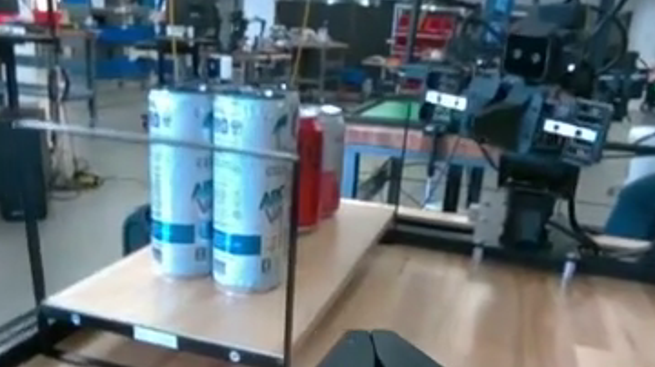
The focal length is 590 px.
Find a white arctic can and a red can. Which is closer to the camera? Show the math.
White arctic can: pixel (255, 122), depth ~ 43.9 cm
Red can: pixel (317, 148), depth ~ 63.2 cm
Compare the depths: 43.9 < 63.2
Closer to the camera: white arctic can
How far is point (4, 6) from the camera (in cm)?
373.4
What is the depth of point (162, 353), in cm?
46.9
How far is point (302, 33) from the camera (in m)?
3.685
